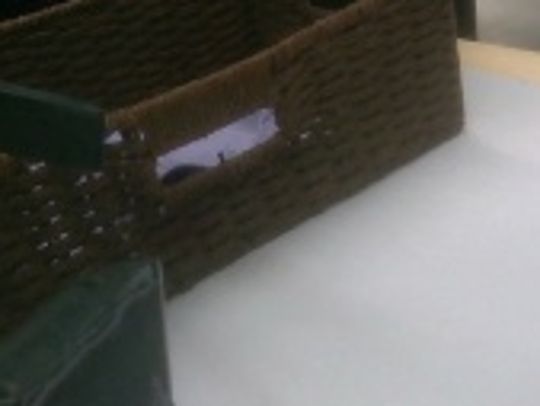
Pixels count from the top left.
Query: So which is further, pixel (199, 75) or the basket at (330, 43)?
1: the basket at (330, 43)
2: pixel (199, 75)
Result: 2
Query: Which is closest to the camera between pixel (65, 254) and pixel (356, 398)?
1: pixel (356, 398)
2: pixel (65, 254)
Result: 1
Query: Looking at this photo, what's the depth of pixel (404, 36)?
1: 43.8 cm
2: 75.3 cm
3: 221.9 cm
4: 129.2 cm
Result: 1
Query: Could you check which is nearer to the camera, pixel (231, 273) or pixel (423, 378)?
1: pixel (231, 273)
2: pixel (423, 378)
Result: 2
